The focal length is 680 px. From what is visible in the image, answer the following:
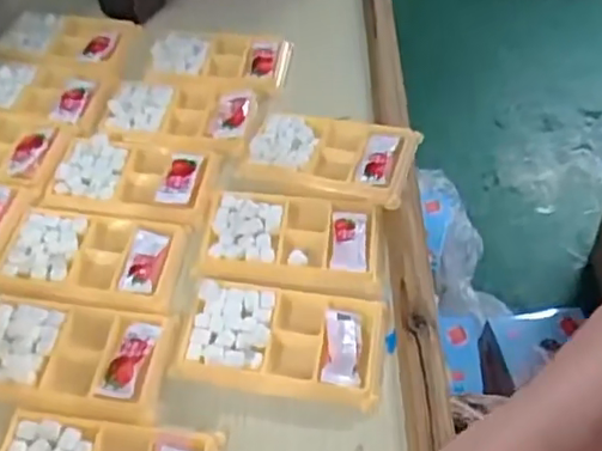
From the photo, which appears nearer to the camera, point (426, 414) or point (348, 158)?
point (426, 414)

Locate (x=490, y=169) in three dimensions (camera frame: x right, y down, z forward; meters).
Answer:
(0.383, -0.114, 1.401)

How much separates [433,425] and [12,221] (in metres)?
0.341

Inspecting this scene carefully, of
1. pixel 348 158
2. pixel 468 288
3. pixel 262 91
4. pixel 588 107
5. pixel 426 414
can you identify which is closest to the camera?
pixel 426 414

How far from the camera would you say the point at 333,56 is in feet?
2.733

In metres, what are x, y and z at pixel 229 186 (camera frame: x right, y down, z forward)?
(-0.059, -0.032, 0.555)

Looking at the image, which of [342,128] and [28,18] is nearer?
[342,128]

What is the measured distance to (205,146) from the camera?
22.69 inches

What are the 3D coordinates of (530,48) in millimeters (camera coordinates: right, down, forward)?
(502, -388, 1513)

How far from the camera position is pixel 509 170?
1.406 metres

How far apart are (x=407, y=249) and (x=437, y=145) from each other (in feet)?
2.899

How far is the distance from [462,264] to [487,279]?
5.1 centimetres

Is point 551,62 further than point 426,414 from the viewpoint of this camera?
Yes

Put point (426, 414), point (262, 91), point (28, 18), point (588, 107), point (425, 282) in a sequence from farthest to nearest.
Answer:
point (588, 107) > point (28, 18) > point (262, 91) > point (425, 282) > point (426, 414)

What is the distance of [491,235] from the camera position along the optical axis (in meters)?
1.289

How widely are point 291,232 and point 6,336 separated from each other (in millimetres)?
215

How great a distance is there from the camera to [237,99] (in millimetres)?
593

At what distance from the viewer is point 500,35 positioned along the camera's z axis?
1491 millimetres

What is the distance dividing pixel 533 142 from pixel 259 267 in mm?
1095

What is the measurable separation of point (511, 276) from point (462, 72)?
46.1 centimetres

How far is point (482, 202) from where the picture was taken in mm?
1353

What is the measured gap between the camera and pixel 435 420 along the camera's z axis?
438 mm

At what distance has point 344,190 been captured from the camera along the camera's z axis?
0.534 m
